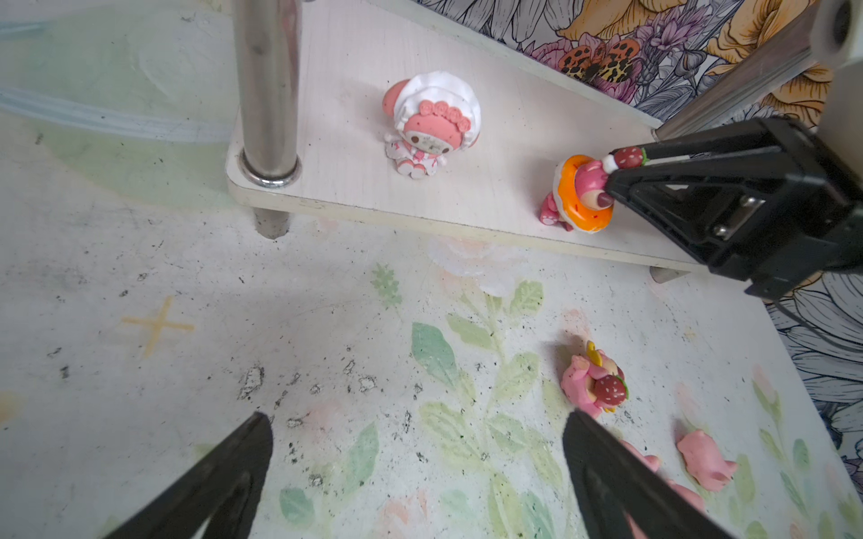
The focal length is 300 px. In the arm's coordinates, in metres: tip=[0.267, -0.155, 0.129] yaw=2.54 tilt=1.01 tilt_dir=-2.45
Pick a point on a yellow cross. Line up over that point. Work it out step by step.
Yellow cross: at (157, 324)
Where the gripper would land: (343, 432)
Gap right in the picture ≈ -0.111 m
Gap up in the picture ≈ 0.052 m
Picture right, in the arm's axes = (cos(yaw), sin(yaw)) = (cos(2.54), sin(2.54)) = (-0.824, 0.566)
Picture up, in the arm's axes = (-sin(yaw), cos(yaw)) = (-0.566, -0.824)
Move = gap right * picture right + gap up * picture up = -0.111 * (-0.824, 0.566) + 0.052 * (-0.566, -0.824) = (0.062, -0.106) m
New position = tip + move = (0.267, -0.155) + (0.062, -0.106) = (0.329, -0.261) m
Length of the move = sqrt(0.062^2 + (-0.106)^2) = 0.123 m
Already lined up (within 0.02 m)? 0.123 >= 0.02, so no
